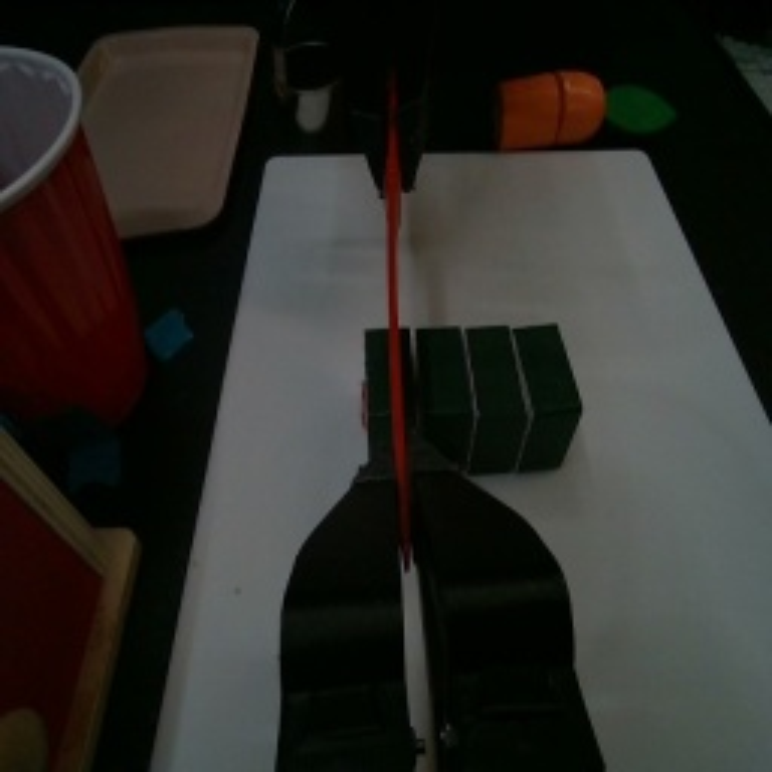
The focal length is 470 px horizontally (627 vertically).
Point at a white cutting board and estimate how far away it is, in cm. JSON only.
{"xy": [601, 607], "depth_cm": 16.5}
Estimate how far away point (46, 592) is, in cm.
14.1
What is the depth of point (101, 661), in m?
0.157
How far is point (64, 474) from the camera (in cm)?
19.5
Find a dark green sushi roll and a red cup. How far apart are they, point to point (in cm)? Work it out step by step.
Dark green sushi roll: pixel (465, 402), depth ≈ 16.3 cm
Red cup: pixel (46, 245), depth ≈ 14.9 cm
Difference across the image ≈ 14.3 cm
Depth difference = 16.3 - 14.9 = 1.4 cm
Total distance = sqrt(difference across the image^2 + depth difference^2) = sqrt(14.3^2 + 1.4^2) = 14.4 cm
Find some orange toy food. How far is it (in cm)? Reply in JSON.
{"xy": [553, 107], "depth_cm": 27.8}
